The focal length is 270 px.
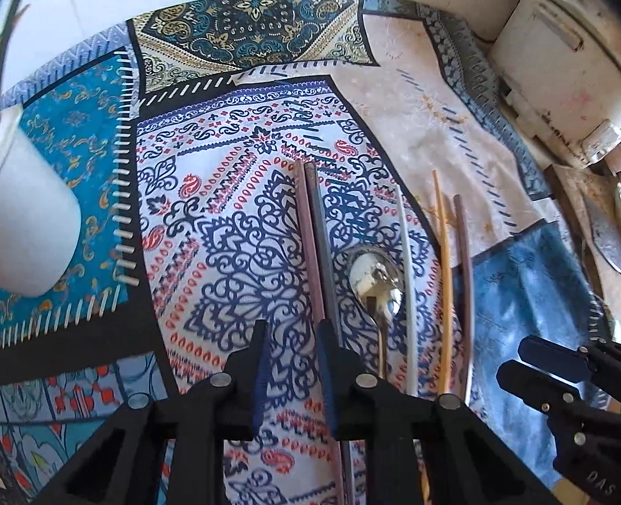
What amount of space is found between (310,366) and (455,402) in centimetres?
8.0

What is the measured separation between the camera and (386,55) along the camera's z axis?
0.25m

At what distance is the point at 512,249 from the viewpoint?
175mm

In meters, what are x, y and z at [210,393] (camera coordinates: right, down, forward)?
(-0.029, 0.041, 0.068)

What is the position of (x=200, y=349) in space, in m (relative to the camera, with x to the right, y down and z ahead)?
(-0.055, 0.049, 0.124)

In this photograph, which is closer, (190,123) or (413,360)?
(413,360)

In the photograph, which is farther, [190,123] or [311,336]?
[190,123]

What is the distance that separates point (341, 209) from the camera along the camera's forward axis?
0.17 m

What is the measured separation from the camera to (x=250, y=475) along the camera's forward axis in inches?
4.08

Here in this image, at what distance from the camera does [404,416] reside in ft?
0.20

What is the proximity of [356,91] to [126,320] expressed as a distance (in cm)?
24.8

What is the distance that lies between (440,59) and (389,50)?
0.234 ft

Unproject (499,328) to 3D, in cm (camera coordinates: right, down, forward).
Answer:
(13.5, 5.2, 15.5)

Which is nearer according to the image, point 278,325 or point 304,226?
point 278,325

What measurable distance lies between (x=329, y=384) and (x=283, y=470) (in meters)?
0.08

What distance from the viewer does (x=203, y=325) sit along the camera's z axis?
0.13 m

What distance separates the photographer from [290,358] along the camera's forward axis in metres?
0.13

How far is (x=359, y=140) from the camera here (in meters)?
0.19

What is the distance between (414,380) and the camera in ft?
0.42

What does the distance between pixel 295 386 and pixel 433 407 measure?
7.7 centimetres

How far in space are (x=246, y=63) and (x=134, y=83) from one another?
0.11 m
